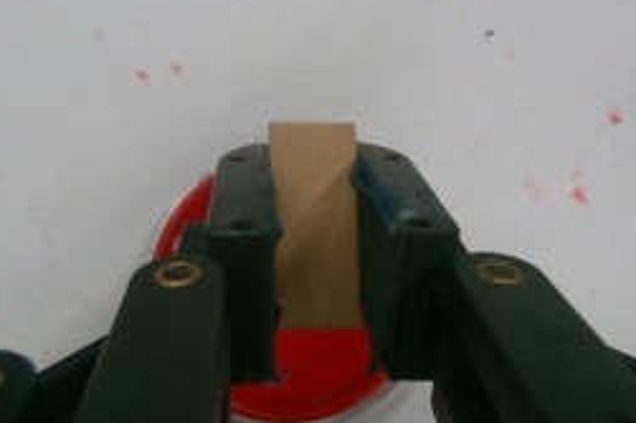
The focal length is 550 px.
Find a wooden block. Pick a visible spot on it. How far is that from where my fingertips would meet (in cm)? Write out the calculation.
Where the fingertips would meet: pixel (305, 204), depth ≈ 10.8 cm
Wooden block: pixel (312, 145), depth ≈ 10.7 cm
Forward = object depth - fingertip depth = 10.7 - 10.8 = -0.1 cm
Right of the fingertips ≈ 0.1 cm
Down from the fingertips ≈ -1.1 cm
Distance = √(forward² + right² + down²) = √((-0.1)² + 0.1² + (-1.1)²) = 1.1 cm
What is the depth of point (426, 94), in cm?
18.0
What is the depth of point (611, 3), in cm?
18.5
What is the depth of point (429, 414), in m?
0.154
